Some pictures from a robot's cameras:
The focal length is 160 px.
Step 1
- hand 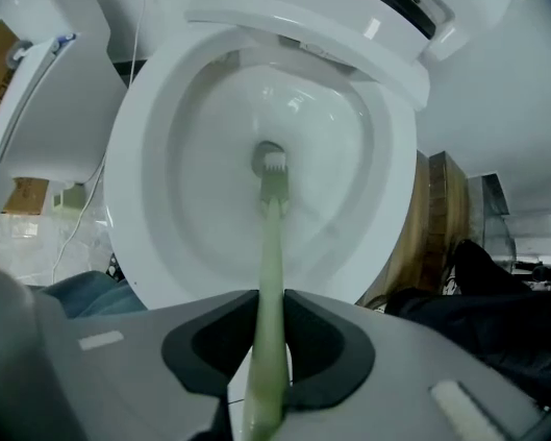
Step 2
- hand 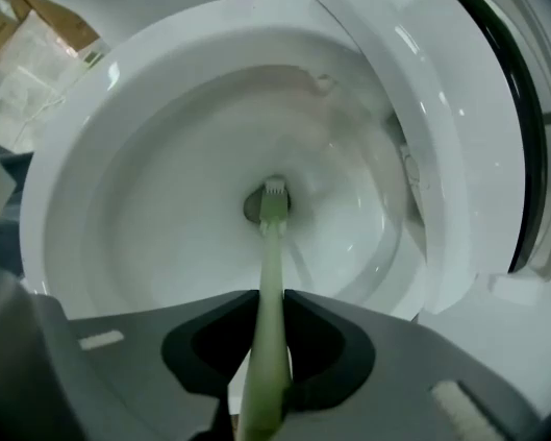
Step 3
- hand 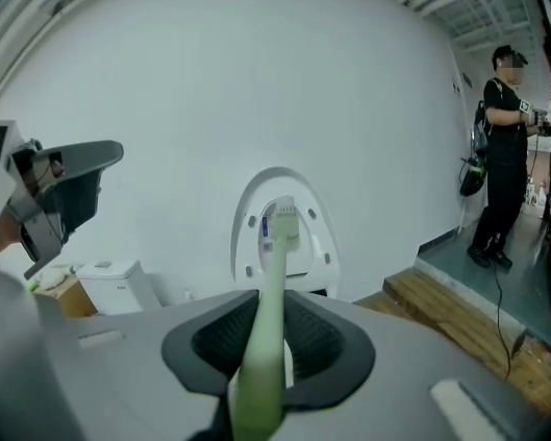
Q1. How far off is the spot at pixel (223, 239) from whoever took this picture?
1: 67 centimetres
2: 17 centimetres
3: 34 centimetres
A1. 1

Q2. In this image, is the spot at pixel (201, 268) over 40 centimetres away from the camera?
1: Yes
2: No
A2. 1

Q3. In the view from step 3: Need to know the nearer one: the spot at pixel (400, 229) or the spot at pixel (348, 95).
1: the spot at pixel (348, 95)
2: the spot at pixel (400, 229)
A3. 1

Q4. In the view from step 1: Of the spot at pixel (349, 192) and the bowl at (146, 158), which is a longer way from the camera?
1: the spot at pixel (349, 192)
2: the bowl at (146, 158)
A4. 1

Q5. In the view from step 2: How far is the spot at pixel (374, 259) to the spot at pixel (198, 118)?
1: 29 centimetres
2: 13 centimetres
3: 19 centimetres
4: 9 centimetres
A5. 1

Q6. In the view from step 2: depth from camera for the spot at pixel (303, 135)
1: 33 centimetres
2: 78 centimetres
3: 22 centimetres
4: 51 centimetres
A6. 3

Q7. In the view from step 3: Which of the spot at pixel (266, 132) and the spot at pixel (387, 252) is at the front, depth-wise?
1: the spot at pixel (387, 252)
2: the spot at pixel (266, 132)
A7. 2

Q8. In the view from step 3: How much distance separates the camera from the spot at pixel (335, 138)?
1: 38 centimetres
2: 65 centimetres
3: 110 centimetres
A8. 2

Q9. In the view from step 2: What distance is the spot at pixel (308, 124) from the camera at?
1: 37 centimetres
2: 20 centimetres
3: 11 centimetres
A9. 2

